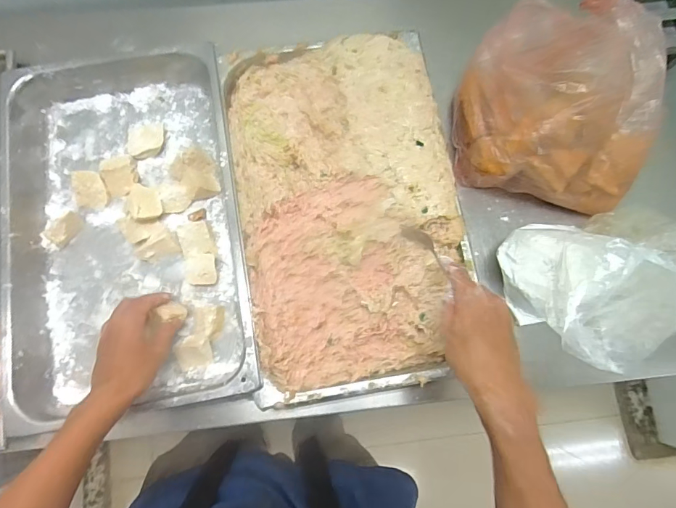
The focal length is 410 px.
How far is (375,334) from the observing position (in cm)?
56.5

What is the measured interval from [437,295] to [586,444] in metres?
1.56

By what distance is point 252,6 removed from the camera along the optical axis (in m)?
0.82

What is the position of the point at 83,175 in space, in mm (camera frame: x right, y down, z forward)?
(-383, -118, 617)

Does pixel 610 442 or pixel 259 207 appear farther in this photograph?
pixel 610 442

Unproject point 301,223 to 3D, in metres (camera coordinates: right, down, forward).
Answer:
(-0.055, -0.045, 0.613)

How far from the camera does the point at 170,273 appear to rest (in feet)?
2.01

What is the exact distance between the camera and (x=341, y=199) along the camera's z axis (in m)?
0.60

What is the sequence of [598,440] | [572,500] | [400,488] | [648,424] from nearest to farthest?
[400,488], [648,424], [598,440], [572,500]

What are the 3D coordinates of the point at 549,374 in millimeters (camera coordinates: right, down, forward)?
(332, 188, 644)

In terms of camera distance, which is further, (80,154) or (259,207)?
(80,154)

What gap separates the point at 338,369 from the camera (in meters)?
0.56

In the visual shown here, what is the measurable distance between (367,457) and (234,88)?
0.61 m

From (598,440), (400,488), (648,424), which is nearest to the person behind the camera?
(400,488)

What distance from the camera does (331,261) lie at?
0.60m

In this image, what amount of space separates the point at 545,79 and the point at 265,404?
57.6cm

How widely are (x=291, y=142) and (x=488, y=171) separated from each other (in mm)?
301

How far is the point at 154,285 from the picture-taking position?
618mm

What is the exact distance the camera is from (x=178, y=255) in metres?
0.61

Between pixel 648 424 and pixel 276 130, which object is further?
pixel 648 424

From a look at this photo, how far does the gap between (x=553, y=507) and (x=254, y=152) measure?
0.54 meters

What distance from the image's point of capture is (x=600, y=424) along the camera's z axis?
1578mm

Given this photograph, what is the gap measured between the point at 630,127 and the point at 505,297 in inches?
11.34
